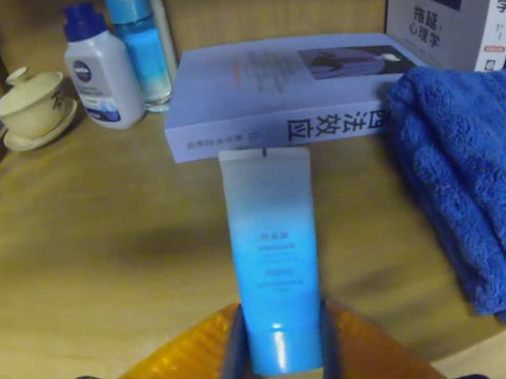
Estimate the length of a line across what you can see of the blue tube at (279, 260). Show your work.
Real size ~ 3.2 cm
Edges: (235, 264), (317, 257)
Apparent size = sqrt((317 - 235)**2 + (264 - 257)**2) = 82 px
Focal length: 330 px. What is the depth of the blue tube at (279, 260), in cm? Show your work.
Depth = focal length * real size / apparent size = 330 * 3.2 / 82 = 12.9 cm
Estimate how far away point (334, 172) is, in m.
0.222
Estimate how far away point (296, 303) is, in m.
0.125
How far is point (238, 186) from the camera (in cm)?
12.4
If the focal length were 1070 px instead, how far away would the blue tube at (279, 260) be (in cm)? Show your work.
Depth = focal length * real size / apparent size = 1070 * 3.2 / 82 = 41.8 cm
